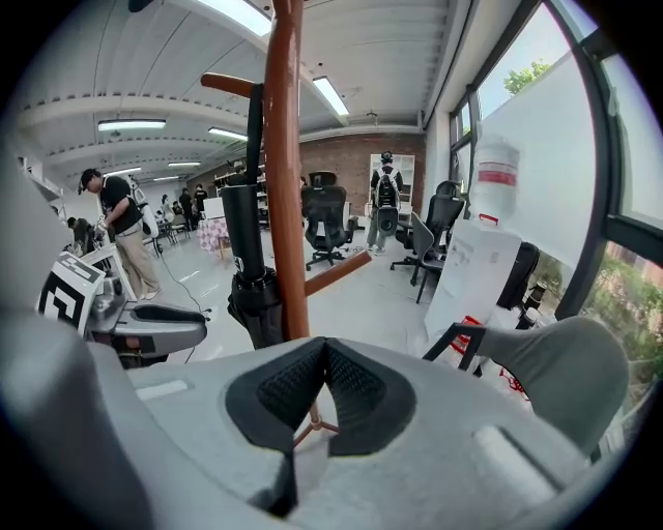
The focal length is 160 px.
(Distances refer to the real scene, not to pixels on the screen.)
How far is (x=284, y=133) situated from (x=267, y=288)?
150 millimetres

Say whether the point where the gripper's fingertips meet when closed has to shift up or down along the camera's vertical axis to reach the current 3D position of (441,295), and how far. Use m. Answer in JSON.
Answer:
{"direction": "down", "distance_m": 0.160}

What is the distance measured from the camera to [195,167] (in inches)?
173.72

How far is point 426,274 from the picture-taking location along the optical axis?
4.007ft

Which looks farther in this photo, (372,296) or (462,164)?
(462,164)

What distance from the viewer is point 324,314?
1.28 m

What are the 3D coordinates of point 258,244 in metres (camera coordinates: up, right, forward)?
(0.018, -0.069, 0.147)

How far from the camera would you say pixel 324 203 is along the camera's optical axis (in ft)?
5.00

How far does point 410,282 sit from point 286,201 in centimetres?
182.6

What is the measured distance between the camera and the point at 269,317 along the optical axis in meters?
0.17

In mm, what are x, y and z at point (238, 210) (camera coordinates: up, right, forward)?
(45, -77, 121)

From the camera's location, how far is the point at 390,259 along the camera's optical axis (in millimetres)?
2250

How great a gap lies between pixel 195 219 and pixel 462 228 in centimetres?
716.1

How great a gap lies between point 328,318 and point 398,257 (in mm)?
1644

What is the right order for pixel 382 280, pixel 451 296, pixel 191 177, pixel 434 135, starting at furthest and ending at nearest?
1. pixel 191 177
2. pixel 434 135
3. pixel 382 280
4. pixel 451 296

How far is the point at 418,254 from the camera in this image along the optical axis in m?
1.31

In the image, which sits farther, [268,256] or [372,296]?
[268,256]

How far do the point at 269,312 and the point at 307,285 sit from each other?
52 millimetres

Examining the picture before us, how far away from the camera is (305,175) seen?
4.06 meters

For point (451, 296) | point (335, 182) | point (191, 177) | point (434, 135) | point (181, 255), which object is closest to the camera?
point (451, 296)

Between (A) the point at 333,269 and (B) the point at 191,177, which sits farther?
(B) the point at 191,177

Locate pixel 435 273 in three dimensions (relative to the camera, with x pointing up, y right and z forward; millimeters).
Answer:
(-140, 1402, 1821)

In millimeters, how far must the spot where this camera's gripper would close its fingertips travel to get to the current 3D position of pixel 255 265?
95

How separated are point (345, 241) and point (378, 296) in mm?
689

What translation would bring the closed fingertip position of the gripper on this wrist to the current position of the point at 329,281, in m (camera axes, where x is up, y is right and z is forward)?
(0.032, 0.009, 0.073)

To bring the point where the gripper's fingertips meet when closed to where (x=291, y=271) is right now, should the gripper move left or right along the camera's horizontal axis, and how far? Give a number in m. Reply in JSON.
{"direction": "left", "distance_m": 0.031}

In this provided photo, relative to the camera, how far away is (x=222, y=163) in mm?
4338
